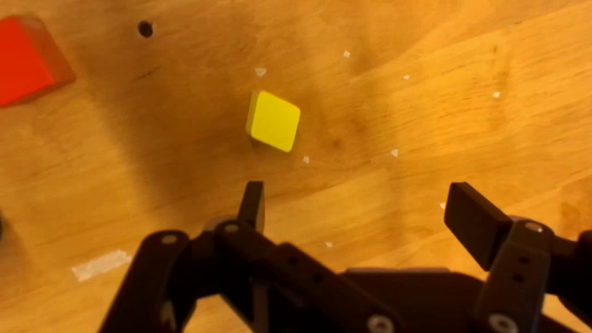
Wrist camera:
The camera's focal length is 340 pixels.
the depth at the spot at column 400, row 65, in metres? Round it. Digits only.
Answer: 0.24
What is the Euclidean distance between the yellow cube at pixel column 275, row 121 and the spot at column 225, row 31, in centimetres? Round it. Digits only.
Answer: 7
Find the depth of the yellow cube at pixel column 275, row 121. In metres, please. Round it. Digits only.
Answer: 0.21
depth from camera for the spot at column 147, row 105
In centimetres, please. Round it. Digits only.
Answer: 22
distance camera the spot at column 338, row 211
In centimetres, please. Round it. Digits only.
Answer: 26
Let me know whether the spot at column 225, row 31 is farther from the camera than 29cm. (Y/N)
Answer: N
